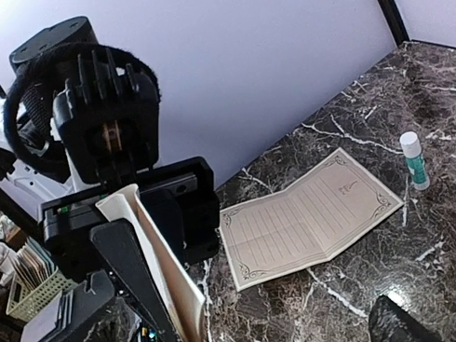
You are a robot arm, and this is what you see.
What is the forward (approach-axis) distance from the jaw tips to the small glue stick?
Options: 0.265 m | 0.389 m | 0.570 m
0.265 m
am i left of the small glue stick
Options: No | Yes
Yes
